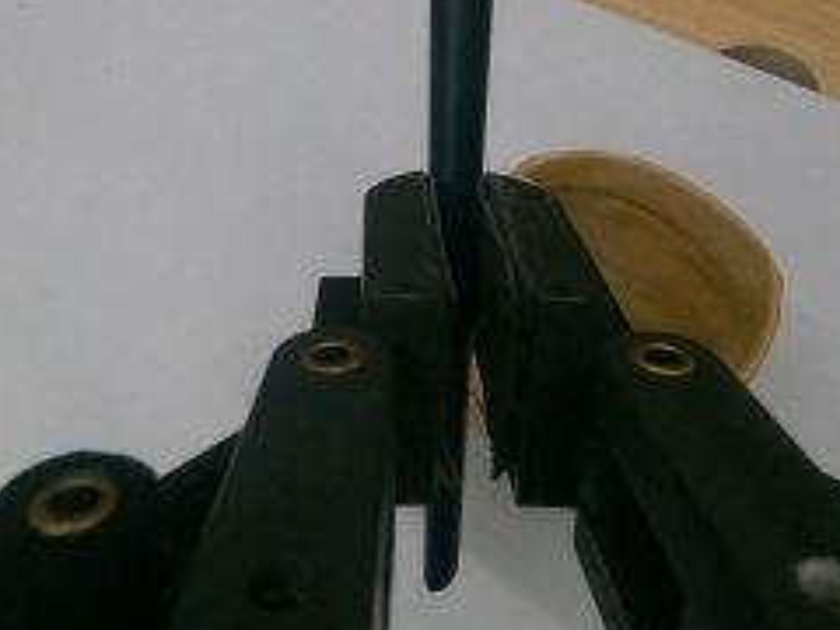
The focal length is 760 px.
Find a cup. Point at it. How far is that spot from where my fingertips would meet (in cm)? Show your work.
Where the fingertips would meet: pixel (453, 282), depth ≈ 11.2 cm
Cup: pixel (677, 246), depth ≈ 21.3 cm
Ahead = object depth − fingertip depth = 21.3 − 11.2 = 10.1 cm
Right of the fingertips ≈ 7.1 cm
Down from the fingertips ≈ -0.3 cm
Distance = √(ahead² + right² + down²) = √(10.1² + 7.1² + (-0.3)²) = 12.3 cm
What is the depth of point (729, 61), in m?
0.321
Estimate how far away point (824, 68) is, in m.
0.345
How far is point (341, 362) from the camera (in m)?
0.075
